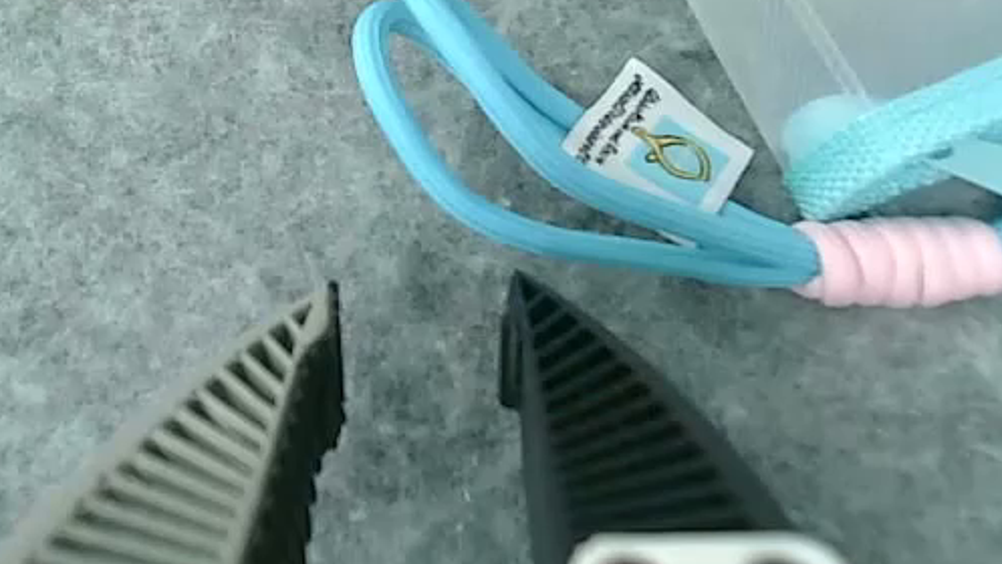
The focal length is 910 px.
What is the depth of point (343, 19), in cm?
18.8
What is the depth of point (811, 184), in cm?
15.4
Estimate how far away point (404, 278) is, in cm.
16.7
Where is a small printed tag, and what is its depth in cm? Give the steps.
Location: (646, 137)
Endpoints: (597, 101), (726, 198)
Size in pixels = √((726 - 597)² + (198 - 101)²) = 161 px
Actual size ≈ 2.9 cm
Distance from the camera = focal length · actual size / size in pixels = 910 · 2.9 / 161 = 16.4 cm
